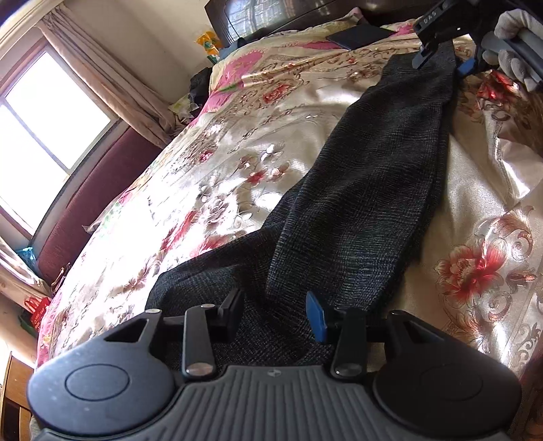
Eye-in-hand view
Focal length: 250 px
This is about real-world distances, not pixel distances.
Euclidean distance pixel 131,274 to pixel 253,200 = 0.305 m
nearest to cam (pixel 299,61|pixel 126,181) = pixel 299,61
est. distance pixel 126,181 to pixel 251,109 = 1.670 m
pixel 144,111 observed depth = 1.828 m
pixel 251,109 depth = 0.671 m
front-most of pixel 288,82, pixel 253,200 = pixel 253,200
